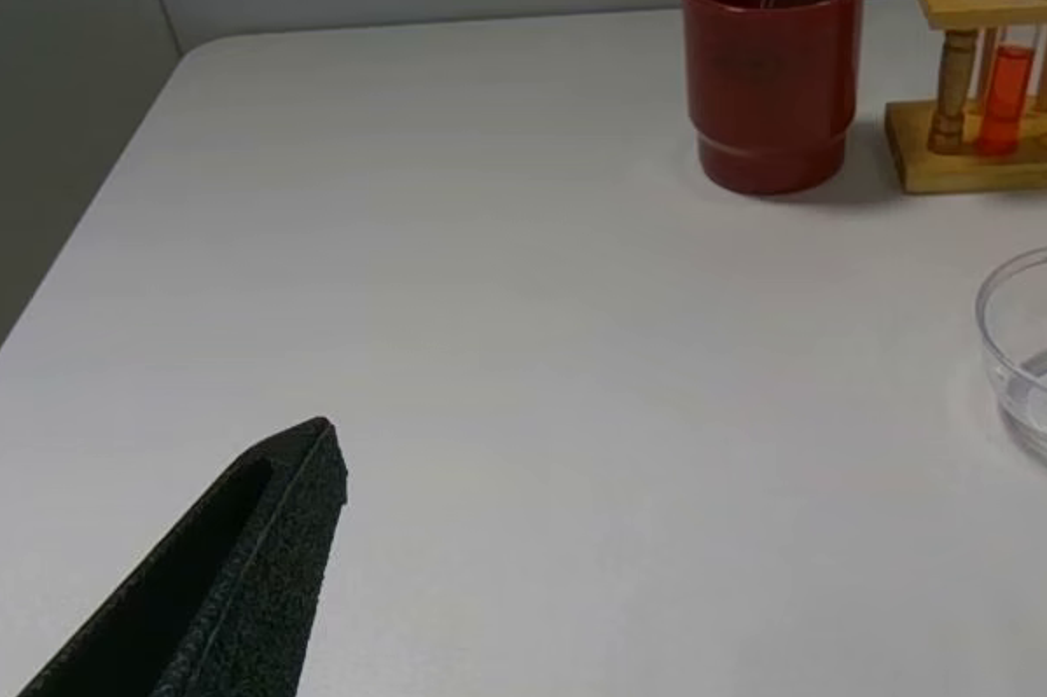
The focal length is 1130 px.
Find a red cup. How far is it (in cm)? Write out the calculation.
Location: (769, 55)
Edge pixels: (687, 65), (857, 65)
Size in the image = 857 − 687 = 170 px
True size ≈ 7.3 cm
Depth = focal length × true size ÷ size in the image = 1130 × 7.3 ÷ 170 = 48.5 cm
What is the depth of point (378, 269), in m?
0.492
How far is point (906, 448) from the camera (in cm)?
40.1
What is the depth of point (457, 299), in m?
0.473
